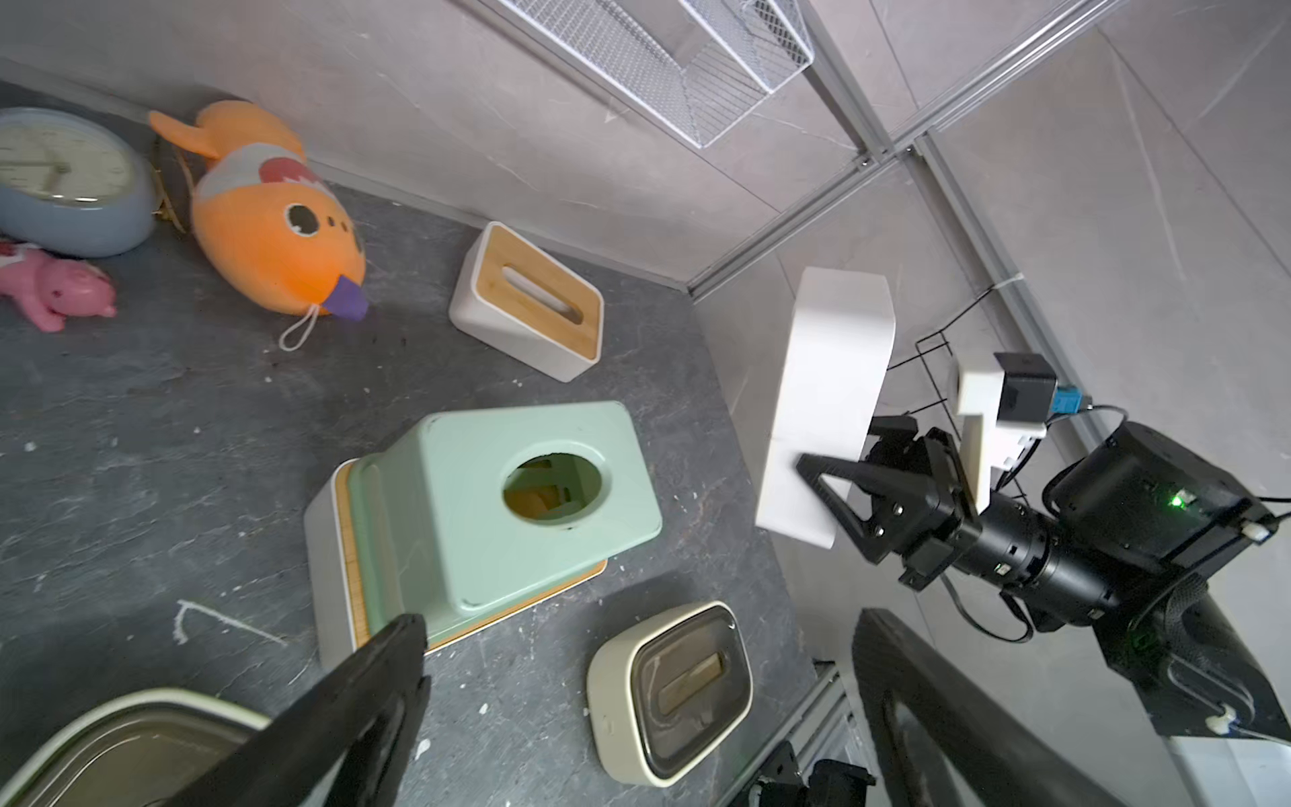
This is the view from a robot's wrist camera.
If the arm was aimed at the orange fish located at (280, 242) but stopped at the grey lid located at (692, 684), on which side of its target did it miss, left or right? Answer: right
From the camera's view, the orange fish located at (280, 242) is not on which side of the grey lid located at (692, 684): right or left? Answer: right
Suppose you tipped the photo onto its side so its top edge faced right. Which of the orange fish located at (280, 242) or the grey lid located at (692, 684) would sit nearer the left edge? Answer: the grey lid
